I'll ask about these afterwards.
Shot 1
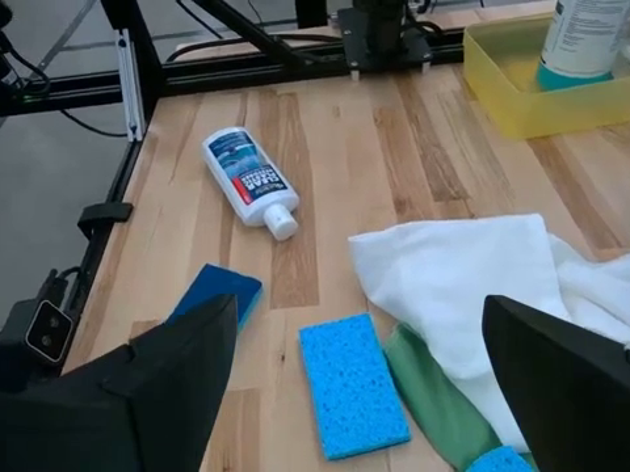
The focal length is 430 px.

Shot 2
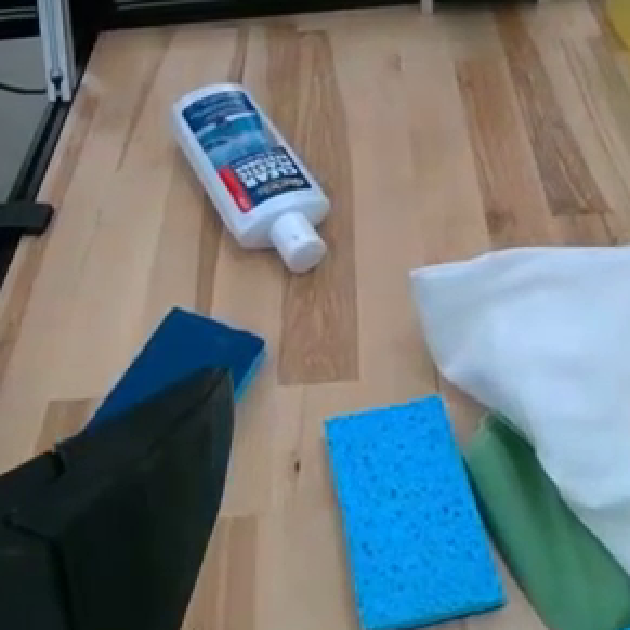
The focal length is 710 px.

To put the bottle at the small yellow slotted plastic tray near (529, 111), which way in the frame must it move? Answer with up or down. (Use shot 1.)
up
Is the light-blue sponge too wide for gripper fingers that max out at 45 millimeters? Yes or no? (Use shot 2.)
yes
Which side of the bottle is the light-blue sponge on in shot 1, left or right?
right
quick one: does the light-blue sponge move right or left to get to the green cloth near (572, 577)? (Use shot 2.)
right
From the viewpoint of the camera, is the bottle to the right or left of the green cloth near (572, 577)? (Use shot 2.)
left
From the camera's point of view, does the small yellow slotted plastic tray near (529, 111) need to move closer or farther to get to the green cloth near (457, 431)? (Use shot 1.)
closer
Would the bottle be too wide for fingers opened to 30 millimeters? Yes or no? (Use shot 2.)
yes
